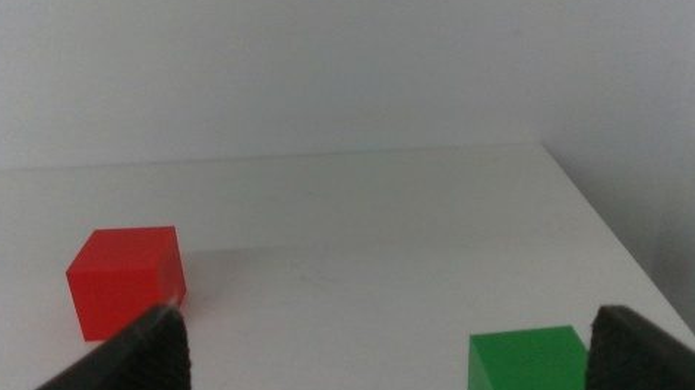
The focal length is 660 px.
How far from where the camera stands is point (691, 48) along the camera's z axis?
61.9cm

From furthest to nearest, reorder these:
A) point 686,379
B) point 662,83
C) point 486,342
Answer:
point 662,83, point 486,342, point 686,379

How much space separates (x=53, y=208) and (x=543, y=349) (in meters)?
0.44

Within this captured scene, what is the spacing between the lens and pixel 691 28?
2.017 ft

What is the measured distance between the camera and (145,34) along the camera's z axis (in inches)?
23.28

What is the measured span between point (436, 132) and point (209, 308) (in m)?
0.31

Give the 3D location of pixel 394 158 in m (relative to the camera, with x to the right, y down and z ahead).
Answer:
(0.045, -0.036, 0.641)

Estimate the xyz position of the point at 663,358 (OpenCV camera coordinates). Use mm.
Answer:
(45, 23, 95)

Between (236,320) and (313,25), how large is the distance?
11.59 inches

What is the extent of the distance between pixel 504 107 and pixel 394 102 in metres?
0.11

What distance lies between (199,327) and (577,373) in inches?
9.02

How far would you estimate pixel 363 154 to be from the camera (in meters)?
0.65

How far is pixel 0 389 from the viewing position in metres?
0.37

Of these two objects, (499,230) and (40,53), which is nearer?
(499,230)

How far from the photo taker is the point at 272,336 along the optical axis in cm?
40.4

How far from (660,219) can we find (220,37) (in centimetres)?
48.5

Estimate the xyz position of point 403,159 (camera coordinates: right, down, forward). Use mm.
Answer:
(54, -34, 640)

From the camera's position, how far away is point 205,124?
632mm

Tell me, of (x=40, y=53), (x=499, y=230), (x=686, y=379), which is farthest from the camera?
(x=40, y=53)

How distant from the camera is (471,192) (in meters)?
0.57

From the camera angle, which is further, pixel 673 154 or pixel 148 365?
pixel 673 154

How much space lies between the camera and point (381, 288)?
445mm

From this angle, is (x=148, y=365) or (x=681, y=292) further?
(x=681, y=292)
